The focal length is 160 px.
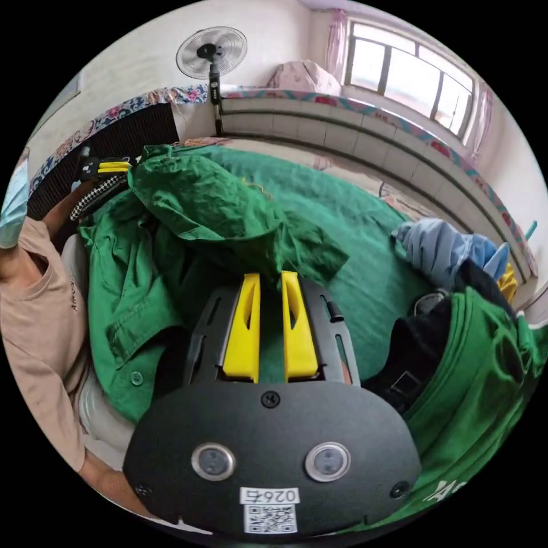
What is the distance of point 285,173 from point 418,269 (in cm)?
54.5

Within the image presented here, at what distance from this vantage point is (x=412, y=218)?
0.47 metres

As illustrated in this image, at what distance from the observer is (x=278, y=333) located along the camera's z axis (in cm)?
26.4

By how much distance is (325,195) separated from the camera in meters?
0.47

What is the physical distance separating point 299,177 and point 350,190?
18.7 centimetres

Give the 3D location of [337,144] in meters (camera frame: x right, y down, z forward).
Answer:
(0.480, -1.053, 0.951)

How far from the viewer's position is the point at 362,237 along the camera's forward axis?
0.39m

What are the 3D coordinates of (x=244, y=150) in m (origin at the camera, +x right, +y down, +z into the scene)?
(-0.167, -0.660, 0.669)

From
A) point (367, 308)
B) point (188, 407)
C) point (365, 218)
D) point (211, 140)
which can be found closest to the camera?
point (188, 407)

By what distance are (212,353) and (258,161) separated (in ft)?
2.41

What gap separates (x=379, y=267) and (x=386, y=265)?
0.03 metres

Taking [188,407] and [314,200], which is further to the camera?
[314,200]

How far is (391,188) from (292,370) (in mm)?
877

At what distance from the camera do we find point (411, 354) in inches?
5.67

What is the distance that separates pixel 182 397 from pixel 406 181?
1526mm

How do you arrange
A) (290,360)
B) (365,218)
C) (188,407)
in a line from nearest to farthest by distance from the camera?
1. (188,407)
2. (290,360)
3. (365,218)

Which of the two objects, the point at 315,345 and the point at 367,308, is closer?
the point at 315,345

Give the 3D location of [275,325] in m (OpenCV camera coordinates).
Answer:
(-0.001, 0.080, 0.269)

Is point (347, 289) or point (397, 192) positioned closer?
point (347, 289)

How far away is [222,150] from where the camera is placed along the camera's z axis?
2.211 feet

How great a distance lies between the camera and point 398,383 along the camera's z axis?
0.452ft

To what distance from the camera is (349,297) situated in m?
0.30

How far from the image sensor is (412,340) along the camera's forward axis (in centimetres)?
14.7
